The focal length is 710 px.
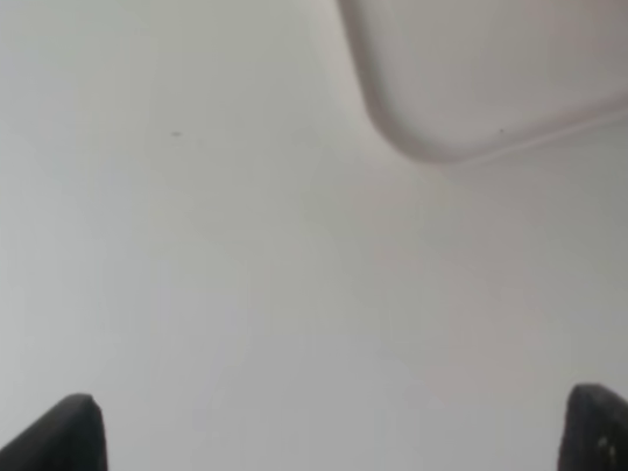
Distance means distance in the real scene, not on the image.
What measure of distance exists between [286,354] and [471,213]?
96mm

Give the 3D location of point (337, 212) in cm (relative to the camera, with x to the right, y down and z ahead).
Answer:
(0.9, -0.9, 28.5)

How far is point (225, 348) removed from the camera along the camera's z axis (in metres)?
0.289

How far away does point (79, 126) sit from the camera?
26.7 centimetres

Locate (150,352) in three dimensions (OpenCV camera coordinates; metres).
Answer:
(-0.066, 0.047, 0.285)

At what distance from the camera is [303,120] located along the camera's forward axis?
0.278 metres

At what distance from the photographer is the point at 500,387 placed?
0.999 feet

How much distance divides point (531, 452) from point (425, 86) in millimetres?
163

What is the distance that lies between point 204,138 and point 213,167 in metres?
0.012

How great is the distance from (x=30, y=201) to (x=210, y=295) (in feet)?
0.254

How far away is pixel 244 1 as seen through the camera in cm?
26.6

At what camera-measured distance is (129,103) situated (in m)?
0.268

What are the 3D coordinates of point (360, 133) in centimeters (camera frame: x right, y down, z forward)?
(1.8, -4.0, 28.2)

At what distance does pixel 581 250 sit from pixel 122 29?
0.204 metres

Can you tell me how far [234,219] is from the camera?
0.922 feet

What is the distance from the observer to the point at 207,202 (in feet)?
0.914

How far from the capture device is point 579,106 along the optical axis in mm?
291

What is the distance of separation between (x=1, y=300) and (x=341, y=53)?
0.162m
